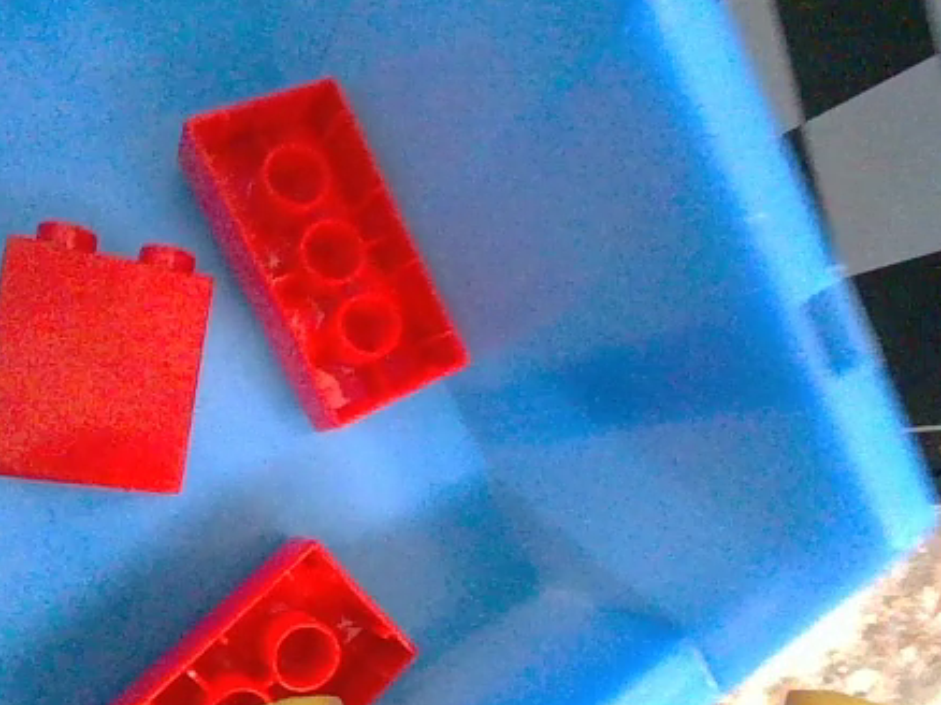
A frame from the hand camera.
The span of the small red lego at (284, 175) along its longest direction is 6.3 cm.
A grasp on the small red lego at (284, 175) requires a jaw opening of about 3.4 cm.
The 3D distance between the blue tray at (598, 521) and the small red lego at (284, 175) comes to 9.3 cm.
